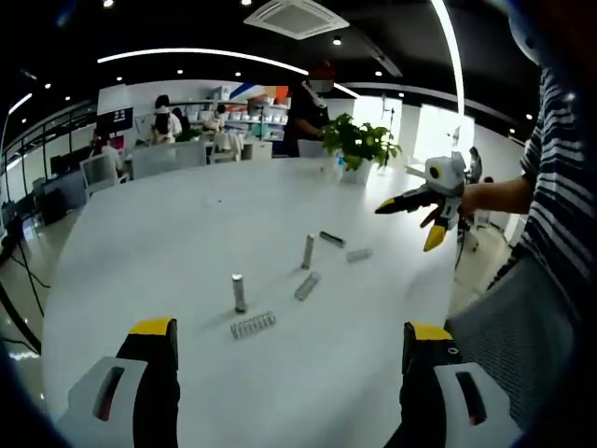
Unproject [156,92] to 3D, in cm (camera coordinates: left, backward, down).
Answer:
(336.3, -296.8, -336.8)

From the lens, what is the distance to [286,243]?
0.375 m

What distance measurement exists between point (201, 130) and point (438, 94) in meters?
5.406

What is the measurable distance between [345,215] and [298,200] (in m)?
0.154

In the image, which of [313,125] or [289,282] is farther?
[313,125]

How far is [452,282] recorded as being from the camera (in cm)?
29.4

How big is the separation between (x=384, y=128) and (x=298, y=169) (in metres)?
0.513

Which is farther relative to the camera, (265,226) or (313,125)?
(313,125)

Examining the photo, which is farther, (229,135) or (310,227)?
(229,135)

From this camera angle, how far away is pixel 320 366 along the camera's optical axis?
6.69 inches

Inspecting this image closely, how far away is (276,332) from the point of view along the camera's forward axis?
20.5cm

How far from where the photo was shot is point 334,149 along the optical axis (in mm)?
896

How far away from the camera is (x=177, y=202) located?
1.699 ft

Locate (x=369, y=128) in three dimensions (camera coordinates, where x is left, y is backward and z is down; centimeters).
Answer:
(-34.0, -76.9, -47.4)

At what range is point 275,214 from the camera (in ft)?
1.607

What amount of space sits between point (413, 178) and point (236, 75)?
515.1 cm

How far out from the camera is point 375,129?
2.481ft
